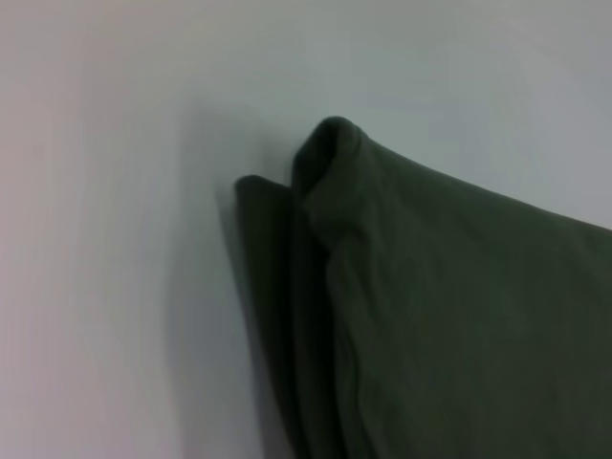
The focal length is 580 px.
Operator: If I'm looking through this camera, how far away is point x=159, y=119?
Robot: 207 mm
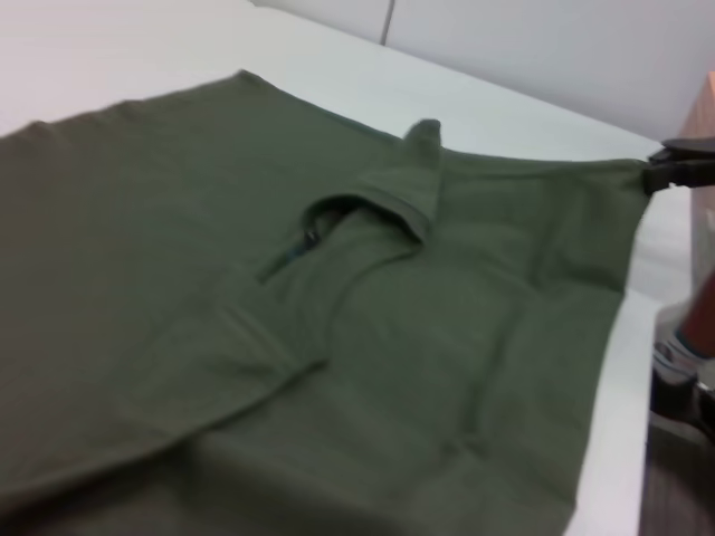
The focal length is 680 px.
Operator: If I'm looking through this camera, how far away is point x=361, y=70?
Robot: 786 mm
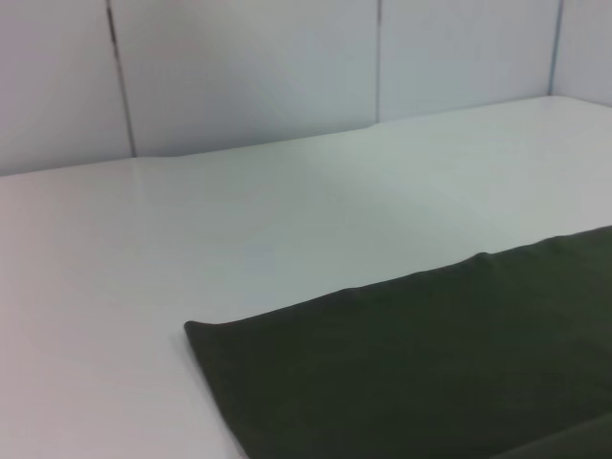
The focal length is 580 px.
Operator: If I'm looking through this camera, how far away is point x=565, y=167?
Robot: 729 mm
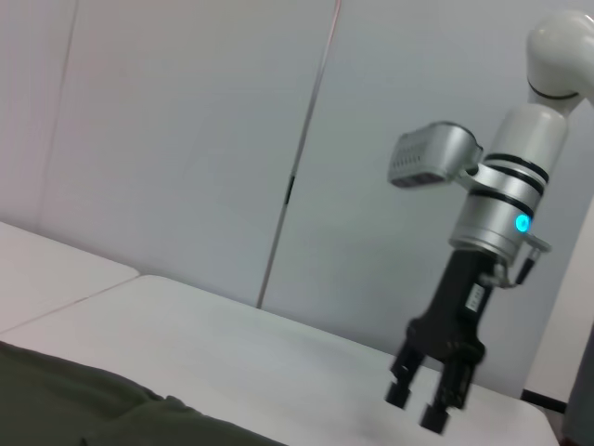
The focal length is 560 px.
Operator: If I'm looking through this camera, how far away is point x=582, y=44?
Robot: 487 mm
